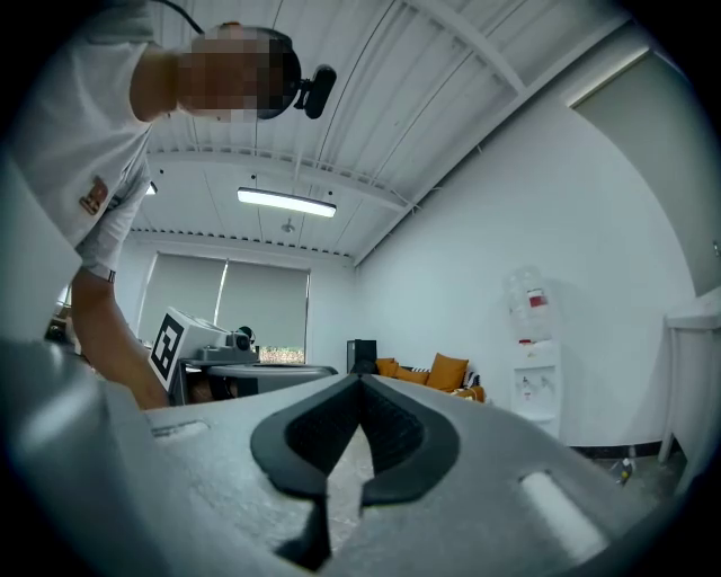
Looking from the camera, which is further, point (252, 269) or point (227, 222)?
point (252, 269)

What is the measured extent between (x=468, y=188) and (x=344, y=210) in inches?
69.58

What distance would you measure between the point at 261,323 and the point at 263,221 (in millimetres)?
1914

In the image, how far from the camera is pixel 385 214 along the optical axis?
2.65 metres

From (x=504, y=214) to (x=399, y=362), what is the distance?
83.83 inches

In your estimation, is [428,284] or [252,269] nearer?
[428,284]

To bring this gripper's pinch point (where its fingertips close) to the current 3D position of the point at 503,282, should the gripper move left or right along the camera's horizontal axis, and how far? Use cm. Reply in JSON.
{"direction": "right", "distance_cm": 95.4}

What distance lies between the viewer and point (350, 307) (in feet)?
11.99

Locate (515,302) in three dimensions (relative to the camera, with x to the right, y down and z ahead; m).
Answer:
(0.961, 0.087, 0.864)

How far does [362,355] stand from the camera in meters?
2.67

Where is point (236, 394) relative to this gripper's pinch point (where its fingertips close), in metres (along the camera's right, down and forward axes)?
(-0.103, 0.038, 0.005)

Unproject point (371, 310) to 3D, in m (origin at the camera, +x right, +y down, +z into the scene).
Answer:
(0.141, 0.407, 3.175)

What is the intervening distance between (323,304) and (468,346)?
9.135 ft

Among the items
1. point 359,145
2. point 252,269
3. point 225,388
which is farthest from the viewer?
point 252,269

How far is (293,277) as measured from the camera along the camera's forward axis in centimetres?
351.0

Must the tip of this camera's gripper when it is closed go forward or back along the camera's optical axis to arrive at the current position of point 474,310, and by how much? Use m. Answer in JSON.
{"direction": "forward", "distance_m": 1.278}

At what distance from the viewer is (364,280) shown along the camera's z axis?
11.869 feet

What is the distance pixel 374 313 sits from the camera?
3.05 meters

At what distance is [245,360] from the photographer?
17.1 centimetres

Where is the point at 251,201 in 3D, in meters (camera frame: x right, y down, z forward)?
(-1.316, -1.033, 1.654)

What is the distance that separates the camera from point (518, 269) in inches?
34.20

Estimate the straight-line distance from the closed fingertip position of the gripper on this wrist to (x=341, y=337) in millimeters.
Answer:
3436

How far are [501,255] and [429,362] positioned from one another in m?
1.33

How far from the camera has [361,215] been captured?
2.66 meters

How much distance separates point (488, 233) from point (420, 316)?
118.6 centimetres

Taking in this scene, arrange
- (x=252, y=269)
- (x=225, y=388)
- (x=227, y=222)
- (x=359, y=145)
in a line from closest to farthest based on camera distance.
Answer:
1. (x=225, y=388)
2. (x=359, y=145)
3. (x=227, y=222)
4. (x=252, y=269)

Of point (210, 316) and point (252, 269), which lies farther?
point (252, 269)
